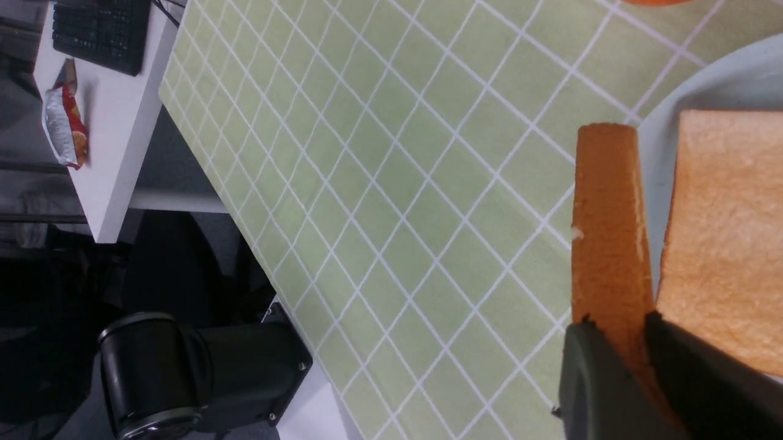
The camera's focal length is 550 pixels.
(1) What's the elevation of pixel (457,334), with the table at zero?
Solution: ~0.0 in
